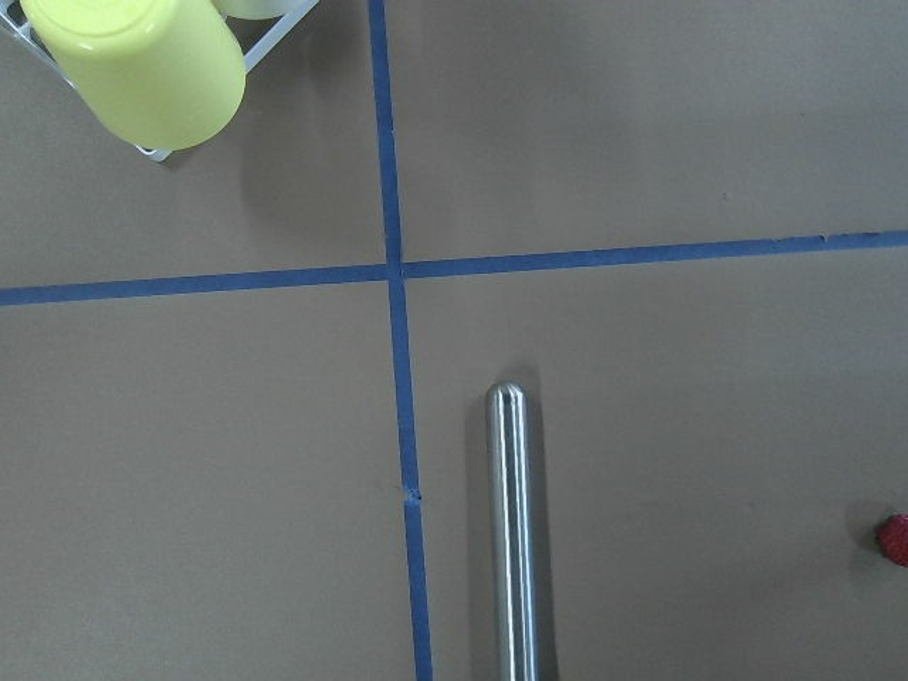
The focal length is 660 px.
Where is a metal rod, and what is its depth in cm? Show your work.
Location: (508, 457)
Opposite edges: (494, 533), (531, 531)
Span in the image = sqrt((531 - 494)^2 + (533 - 531)^2) = 37 px
True span ≈ 2.1 cm
Depth = focal length * true span / span in the image = 660 * 2.1 / 37 = 37.5 cm
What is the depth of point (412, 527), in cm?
39.6
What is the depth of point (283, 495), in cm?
39.3
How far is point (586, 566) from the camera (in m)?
0.400
